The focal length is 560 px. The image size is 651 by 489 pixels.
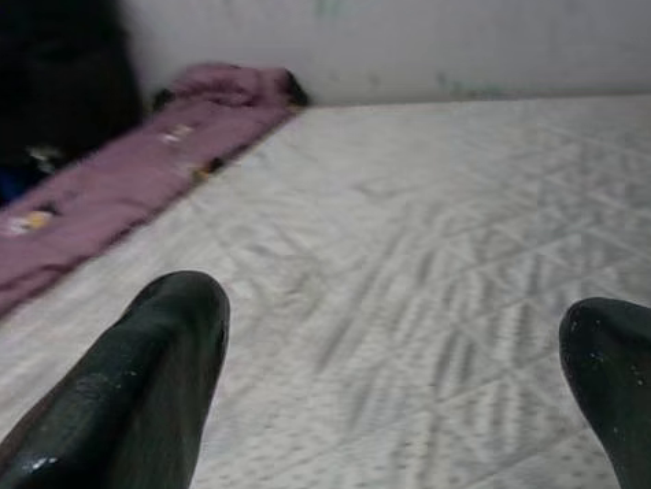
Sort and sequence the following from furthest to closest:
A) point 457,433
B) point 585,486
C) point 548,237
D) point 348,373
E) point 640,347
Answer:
point 548,237, point 348,373, point 457,433, point 585,486, point 640,347

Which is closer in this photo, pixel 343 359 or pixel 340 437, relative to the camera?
pixel 340 437

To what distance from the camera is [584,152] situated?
1023mm

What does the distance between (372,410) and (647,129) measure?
0.88m

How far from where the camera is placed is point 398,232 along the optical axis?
88.0 centimetres

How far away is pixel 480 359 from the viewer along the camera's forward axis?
23.60 inches

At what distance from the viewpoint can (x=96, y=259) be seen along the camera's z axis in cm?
99.7

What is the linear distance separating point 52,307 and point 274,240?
0.36 meters

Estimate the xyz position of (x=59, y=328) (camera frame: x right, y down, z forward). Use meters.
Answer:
(-0.387, 0.123, 0.828)

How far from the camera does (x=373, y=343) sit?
657 millimetres

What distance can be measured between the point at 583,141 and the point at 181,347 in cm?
114.3

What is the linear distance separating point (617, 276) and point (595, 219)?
152mm

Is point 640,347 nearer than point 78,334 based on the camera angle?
Yes

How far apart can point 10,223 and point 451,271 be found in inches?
37.13

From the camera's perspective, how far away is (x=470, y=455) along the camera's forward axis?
1.621 feet

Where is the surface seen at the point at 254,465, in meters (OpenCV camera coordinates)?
(-0.069, 0.215, 0.532)

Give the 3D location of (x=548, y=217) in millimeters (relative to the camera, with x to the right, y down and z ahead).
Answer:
(349, -43, 843)

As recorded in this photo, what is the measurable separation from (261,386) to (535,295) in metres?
0.36

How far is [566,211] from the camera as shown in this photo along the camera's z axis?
0.85 meters

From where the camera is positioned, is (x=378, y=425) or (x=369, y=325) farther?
(x=369, y=325)

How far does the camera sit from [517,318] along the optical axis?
25.51 inches

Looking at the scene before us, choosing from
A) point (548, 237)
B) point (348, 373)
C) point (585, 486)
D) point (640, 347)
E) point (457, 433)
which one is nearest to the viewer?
point (640, 347)

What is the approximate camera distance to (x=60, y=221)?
1133 millimetres
